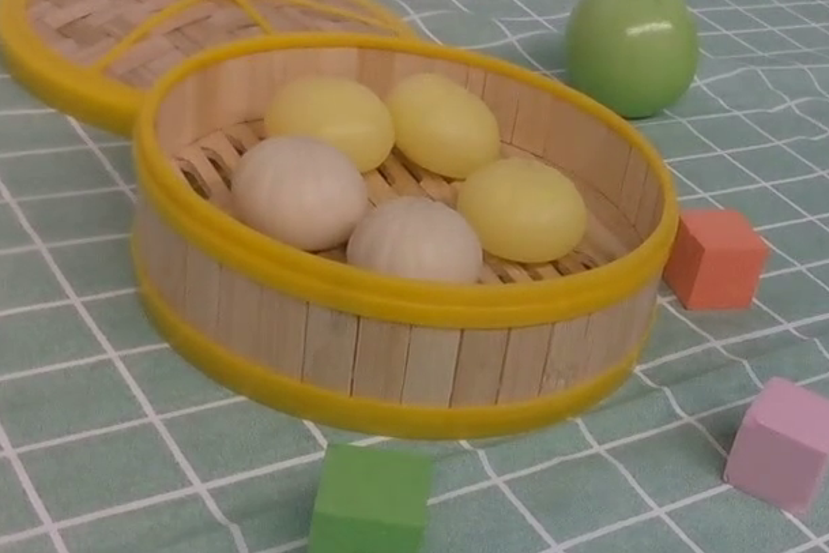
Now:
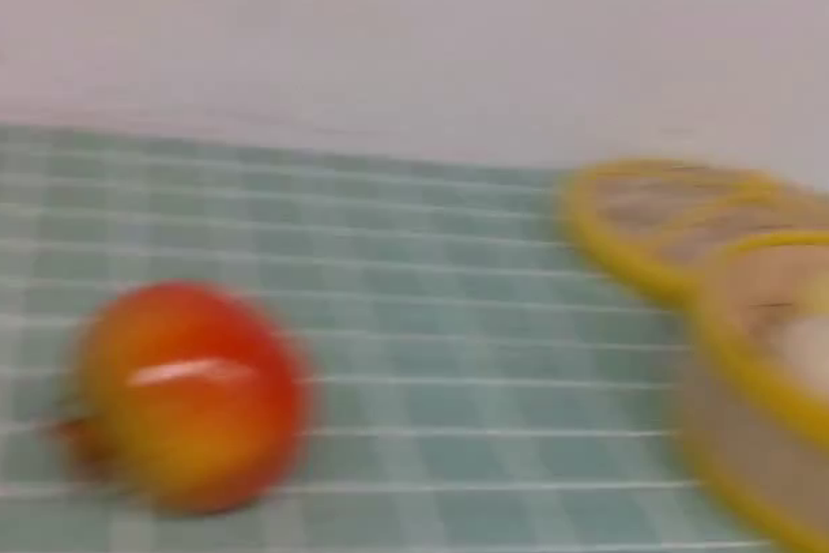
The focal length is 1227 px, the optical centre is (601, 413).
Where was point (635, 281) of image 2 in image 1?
[89, 111]
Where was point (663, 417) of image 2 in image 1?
[130, 272]
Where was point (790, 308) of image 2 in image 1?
[261, 125]
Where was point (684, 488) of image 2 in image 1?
[155, 351]
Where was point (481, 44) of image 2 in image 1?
out of view
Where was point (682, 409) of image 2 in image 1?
[142, 265]
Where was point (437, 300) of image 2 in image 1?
out of view
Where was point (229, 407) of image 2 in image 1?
out of view
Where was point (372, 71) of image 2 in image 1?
out of view
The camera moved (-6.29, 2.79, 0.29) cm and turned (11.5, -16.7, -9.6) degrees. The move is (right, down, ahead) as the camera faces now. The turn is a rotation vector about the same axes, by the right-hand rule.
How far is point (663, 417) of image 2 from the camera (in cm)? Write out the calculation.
Same point in image 1: (130, 272)
Lens distortion: small
With the camera's turn undone = (130, 272) rotated by (-11.5, 16.7, 9.6) degrees = (518, 478)
Parallax in x = 518 - 663 = -145 px
Pixels from centre = 518 - 601 = -83 px
Depth = (focal length * move right - pixels from centre * move ahead) / parallax = (1227 * (-6.29) - (-83) * 0.29) / (-145) = (-7717.83 - (-24.07)) / (-145) = -7693.76 / (-145) = 53.1 cm
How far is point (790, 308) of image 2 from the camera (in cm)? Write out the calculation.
Same point in image 1: (261, 125)
Lens distortion: small
With the camera's turn undone = (261, 125) rotated by (-11.5, 16.7, 9.6) degrees = (660, 362)
Parallax in x = 660 - 790 = -130 px
Pixels from centre = 660 - 601 = 59 px
Depth = (focal length * move right - pixels from centre * move ahead) / parallax = (1227 * (-6.29) - 59 * 0.29) / (-130) = (-7717.83 - 17.11) / (-130) = -7734.94 / (-130) = 59.5 cm
